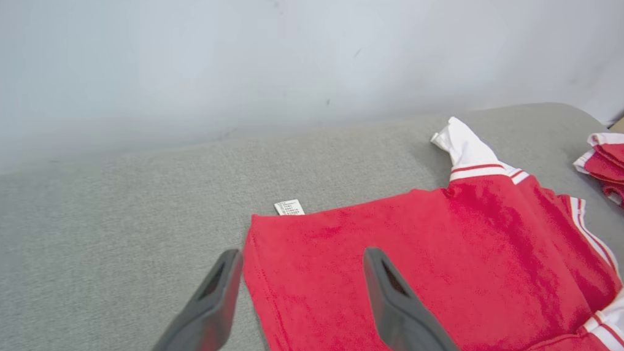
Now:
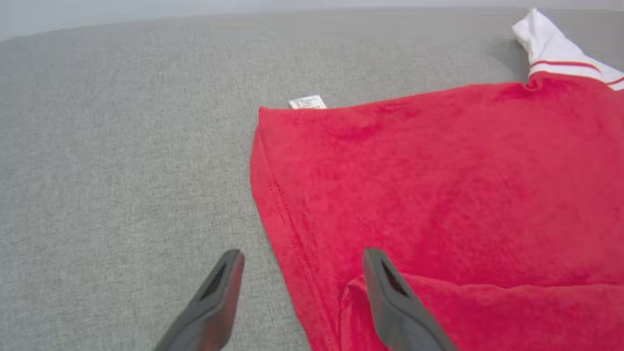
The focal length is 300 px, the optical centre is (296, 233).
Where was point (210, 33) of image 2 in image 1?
[192, 194]
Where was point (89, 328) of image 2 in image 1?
out of view
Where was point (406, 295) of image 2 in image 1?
on the gripper
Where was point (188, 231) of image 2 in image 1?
out of view
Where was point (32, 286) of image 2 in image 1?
out of view
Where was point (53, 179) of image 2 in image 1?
out of view
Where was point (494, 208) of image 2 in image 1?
out of view
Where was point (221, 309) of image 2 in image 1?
on the gripper
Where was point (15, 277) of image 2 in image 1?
out of view
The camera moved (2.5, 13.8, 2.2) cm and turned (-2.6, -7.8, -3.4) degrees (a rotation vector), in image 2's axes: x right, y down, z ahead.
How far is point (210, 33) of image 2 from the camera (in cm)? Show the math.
Match in image 1: (192, 194)
Lens distortion: small
Corrected for the turn = (192, 194) rotated by (2.6, 7.8, 3.4) degrees = (238, 177)
Parallax in y = 177 − 33 = 144 px
Pixels from centre = 177 − 233 = -56 px
Depth = (focal length × move down − pixels from centre × move ahead) ÷ parallax = (300 × 13.8 − (-56) × 2.2) ÷ 144 = (4140 − (-123.2)) ÷ 144 = 4263.2 ÷ 144 = 29.6 cm
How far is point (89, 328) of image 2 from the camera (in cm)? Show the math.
Match in image 1: out of view, so can't triangulate
Estimated depth ≈ 15.5 cm
